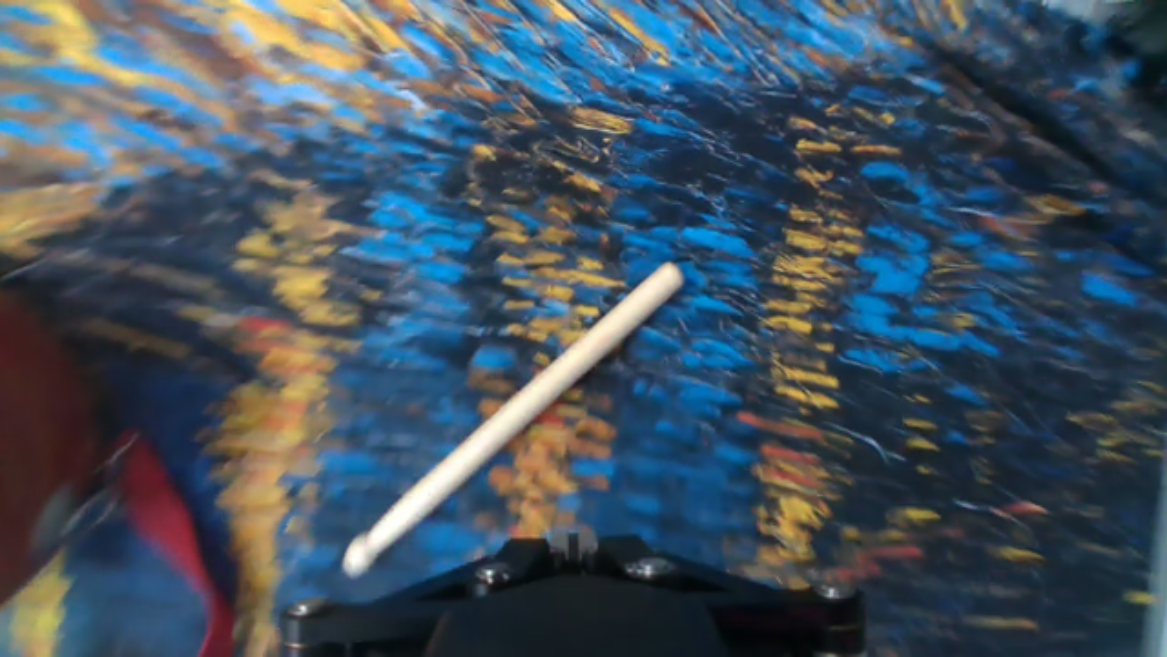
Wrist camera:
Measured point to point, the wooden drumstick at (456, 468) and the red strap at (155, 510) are 15 centimetres apart.
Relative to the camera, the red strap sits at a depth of 42 centimetres.
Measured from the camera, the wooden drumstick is 42 centimetres away.
